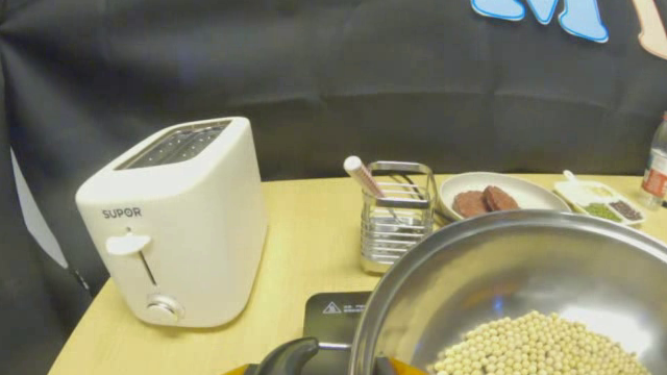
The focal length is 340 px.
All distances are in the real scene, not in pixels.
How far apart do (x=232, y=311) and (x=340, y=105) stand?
434 mm

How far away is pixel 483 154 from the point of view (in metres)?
0.642

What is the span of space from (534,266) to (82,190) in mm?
379

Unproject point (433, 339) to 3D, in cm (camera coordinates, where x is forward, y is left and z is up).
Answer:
(19.1, -6.7, -11.1)

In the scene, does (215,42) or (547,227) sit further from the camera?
(215,42)

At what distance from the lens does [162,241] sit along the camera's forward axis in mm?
236

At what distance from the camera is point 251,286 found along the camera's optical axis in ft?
1.097

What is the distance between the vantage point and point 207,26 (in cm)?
48.7

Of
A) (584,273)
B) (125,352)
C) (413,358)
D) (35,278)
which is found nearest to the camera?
(413,358)

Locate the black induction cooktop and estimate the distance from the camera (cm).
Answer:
(335, 314), 24.9 cm

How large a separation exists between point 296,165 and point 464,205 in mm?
313

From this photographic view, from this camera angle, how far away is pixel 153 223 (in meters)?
0.228

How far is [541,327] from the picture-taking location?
0.201 meters

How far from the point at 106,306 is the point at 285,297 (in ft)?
0.732

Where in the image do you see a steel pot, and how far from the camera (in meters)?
[561, 281], 0.221 meters

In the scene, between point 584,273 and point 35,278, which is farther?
point 35,278

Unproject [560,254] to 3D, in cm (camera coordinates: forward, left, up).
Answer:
(22.3, -18.7, -5.6)

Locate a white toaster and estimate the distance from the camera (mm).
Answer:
(176, 223), 232 mm

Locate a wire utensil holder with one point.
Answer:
(396, 220)

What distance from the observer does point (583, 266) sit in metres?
0.216

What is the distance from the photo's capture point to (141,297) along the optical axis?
0.259 meters
